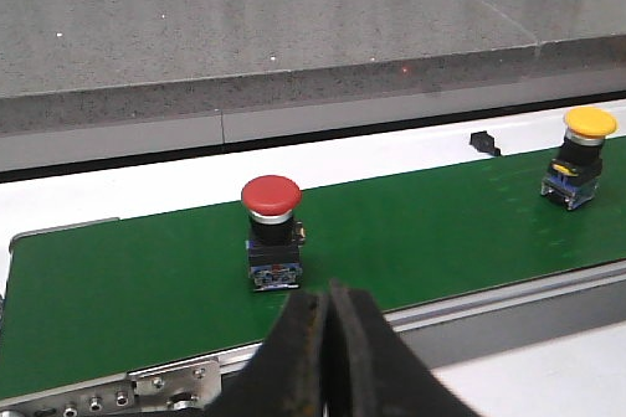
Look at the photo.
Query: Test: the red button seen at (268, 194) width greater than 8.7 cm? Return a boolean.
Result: false
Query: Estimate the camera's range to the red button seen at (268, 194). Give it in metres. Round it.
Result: 0.38 m
